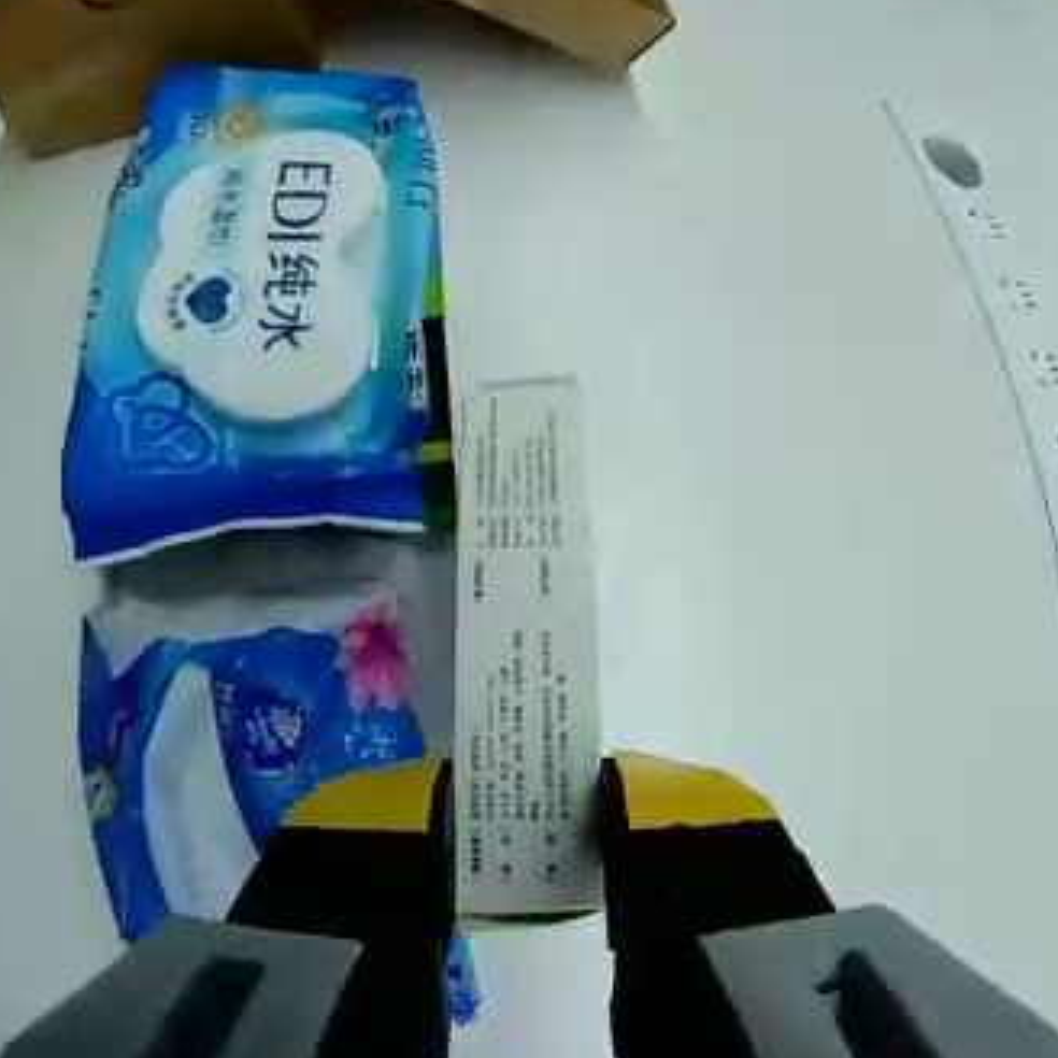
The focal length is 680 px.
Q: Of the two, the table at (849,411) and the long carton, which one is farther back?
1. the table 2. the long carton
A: 1
